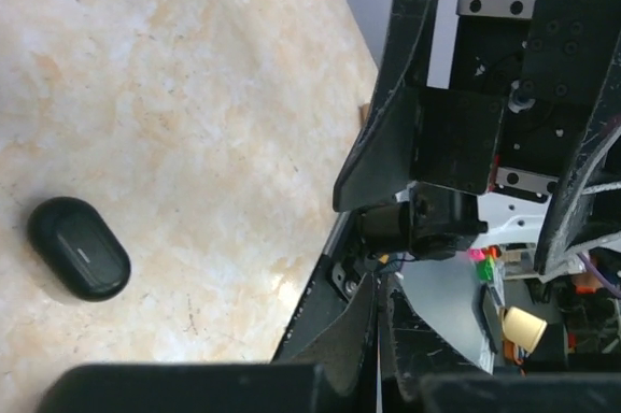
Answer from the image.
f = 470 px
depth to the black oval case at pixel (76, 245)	26cm
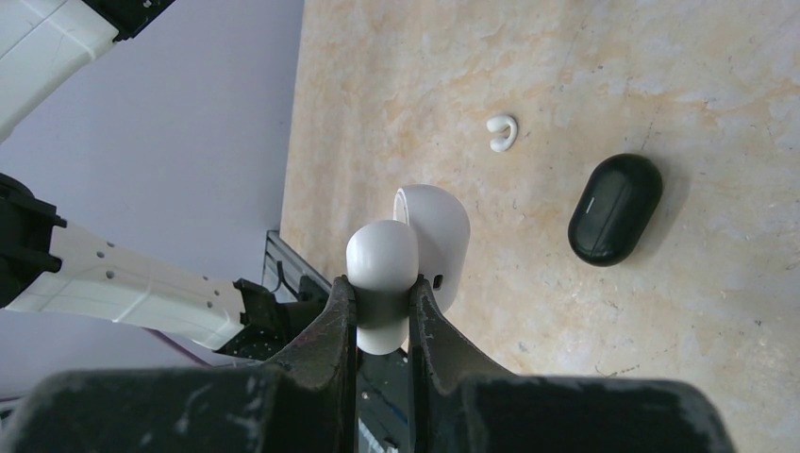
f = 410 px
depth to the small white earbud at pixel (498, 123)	31cm
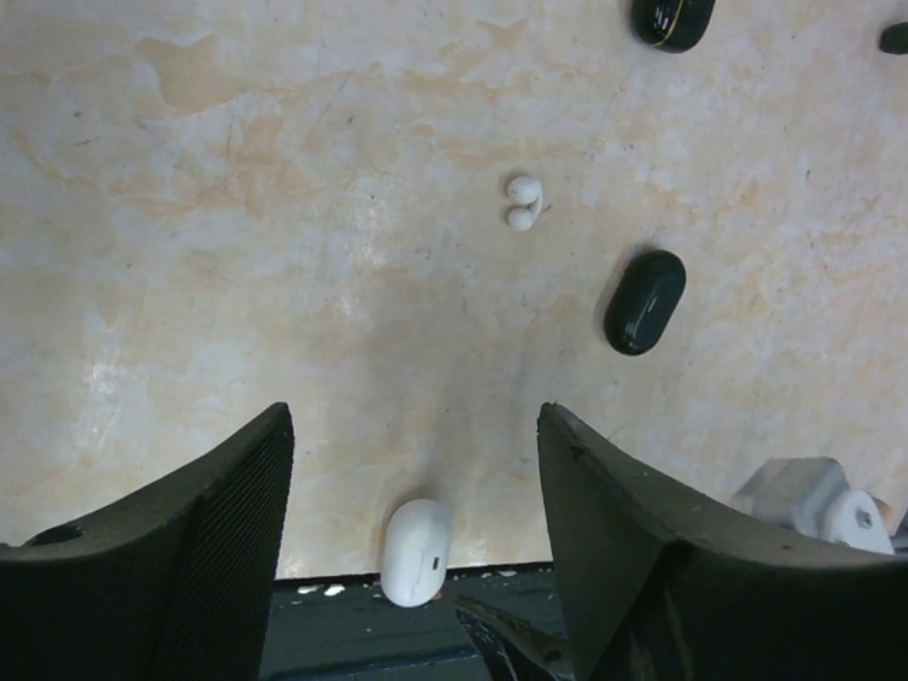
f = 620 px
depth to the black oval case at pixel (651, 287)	36cm
